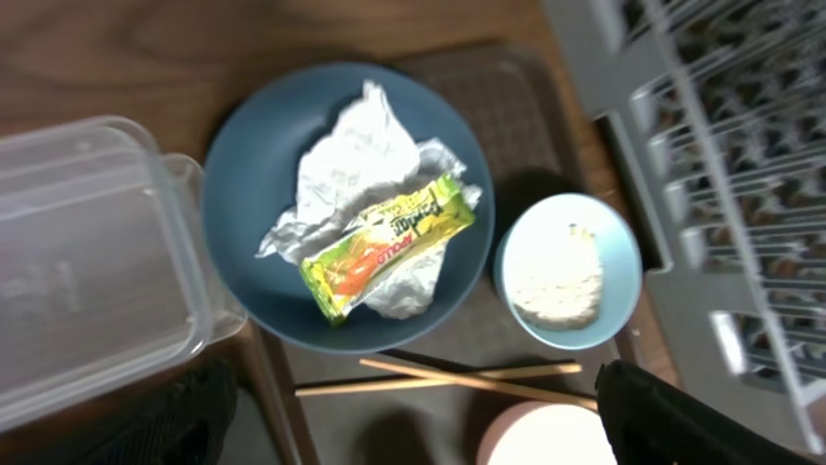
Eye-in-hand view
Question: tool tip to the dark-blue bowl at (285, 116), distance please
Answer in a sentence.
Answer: Measured from the fingertips, the dark-blue bowl is 26.1 cm away.

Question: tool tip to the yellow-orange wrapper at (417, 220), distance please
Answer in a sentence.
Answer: Measured from the fingertips, the yellow-orange wrapper is 23.1 cm away.

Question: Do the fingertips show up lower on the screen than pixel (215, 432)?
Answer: No.

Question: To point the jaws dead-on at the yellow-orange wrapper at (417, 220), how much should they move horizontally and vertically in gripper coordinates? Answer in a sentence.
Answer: In gripper coordinates, pointing the fingers straight at the yellow-orange wrapper at (417, 220) calls for a shift of 0.2 cm to the right and 6.1 cm down.

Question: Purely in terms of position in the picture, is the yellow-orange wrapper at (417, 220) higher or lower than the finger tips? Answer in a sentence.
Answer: In the picture, the yellow-orange wrapper at (417, 220) appears higher than the finger tips.

